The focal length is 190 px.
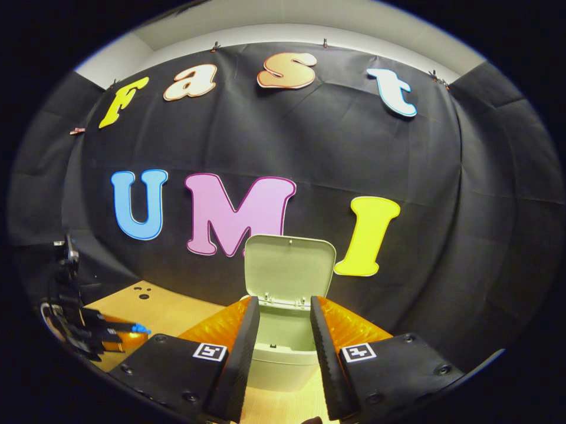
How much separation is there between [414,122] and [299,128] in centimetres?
41.4

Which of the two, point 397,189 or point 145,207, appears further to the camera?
point 145,207

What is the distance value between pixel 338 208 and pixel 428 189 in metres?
0.34

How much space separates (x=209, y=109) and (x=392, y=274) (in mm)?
908

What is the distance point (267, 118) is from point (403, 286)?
0.83 m

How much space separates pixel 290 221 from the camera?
1.792 feet

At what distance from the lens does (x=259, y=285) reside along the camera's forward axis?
0.41 meters

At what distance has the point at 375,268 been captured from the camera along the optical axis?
21.96 inches

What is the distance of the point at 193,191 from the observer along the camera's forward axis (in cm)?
54.8

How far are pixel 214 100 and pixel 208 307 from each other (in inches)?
35.99

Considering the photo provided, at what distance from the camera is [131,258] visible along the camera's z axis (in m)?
0.65

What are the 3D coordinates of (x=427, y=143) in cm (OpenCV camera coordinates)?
(49.8, -27.5, 46.6)

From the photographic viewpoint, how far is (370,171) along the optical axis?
50.2 cm

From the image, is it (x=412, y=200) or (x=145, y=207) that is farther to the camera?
(x=145, y=207)

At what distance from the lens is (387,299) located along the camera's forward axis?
23.02 inches

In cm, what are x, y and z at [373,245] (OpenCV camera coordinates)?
(28.6, 11.9, 53.8)

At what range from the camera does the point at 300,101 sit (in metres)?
0.49

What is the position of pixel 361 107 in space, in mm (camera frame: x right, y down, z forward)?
(246, -381, 475)

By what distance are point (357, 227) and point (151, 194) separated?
69.7 centimetres

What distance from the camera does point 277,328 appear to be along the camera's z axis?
42.5 centimetres
